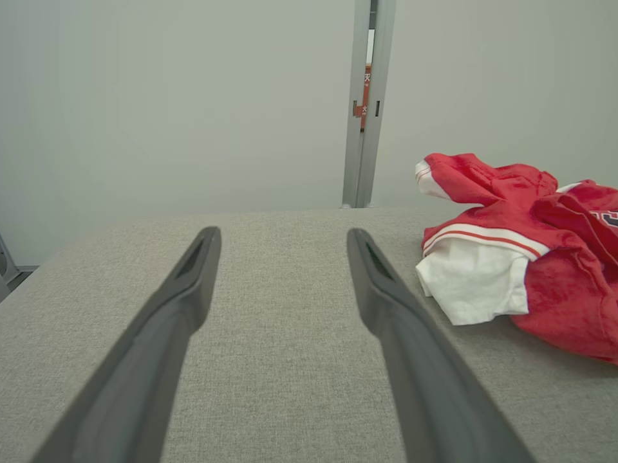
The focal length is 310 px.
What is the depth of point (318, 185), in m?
0.801
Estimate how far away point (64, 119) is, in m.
0.715
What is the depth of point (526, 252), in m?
0.228
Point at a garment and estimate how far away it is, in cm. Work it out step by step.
Position in the image: (553, 269)
Edge pixels: (535, 336), (560, 187)
Size in the image = √((560 − 535)² + (336 − 187)²) = 151 px
True size ≈ 11.8 cm
Distance = focal length × true size ÷ size in the image = 310 × 11.8 ÷ 151 = 24.2 cm
